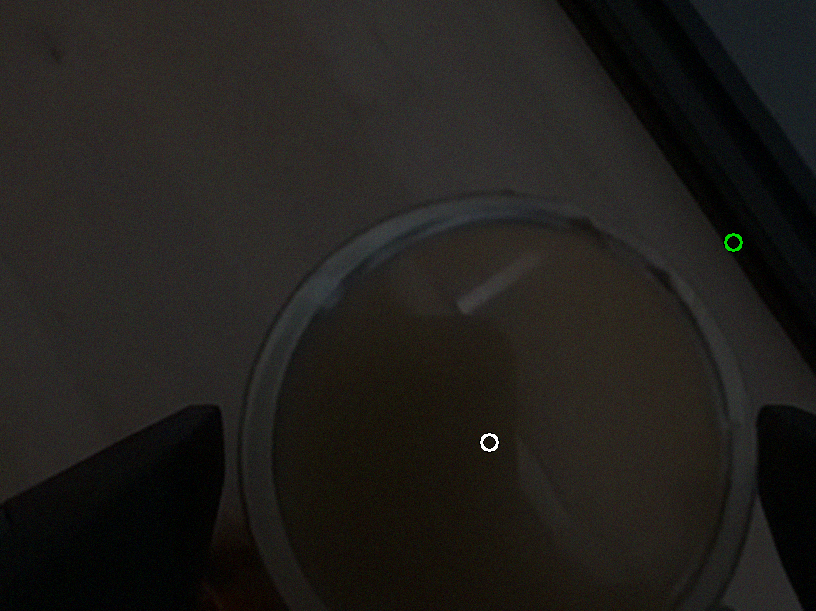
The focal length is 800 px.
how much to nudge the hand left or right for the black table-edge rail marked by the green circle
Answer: My estimate is 7.1 cm to the right.
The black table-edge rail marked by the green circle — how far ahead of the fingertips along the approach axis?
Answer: 10.2 cm or so.
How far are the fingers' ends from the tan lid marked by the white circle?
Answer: The gap is 2.3 cm.
